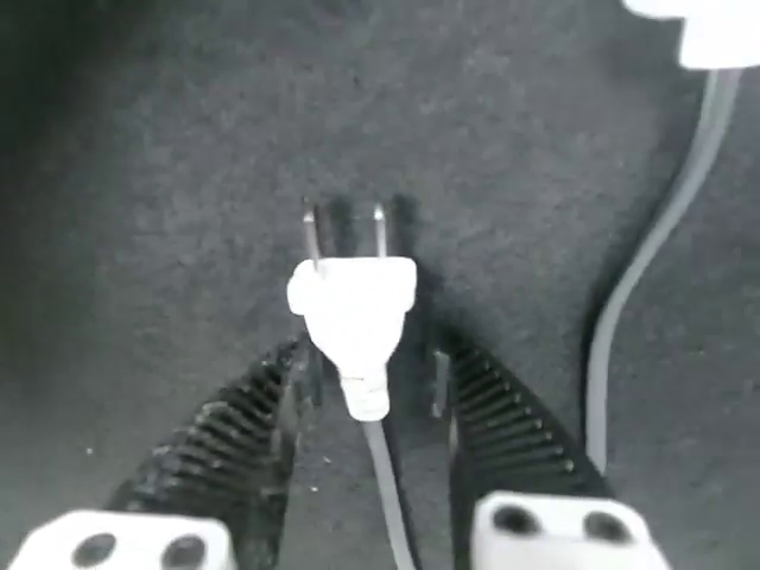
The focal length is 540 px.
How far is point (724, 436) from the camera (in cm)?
12.6
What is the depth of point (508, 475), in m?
0.084
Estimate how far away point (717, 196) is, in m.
0.097
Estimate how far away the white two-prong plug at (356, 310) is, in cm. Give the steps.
Actual span ≈ 2.4 cm
Edges: (288, 295), (403, 321)
Span in pixels = √((403 − 288)² + (321 − 295)²) = 118 px
Distance = focal length × actual span / span in pixels = 540 × 2.4 / 118 = 11.0 cm
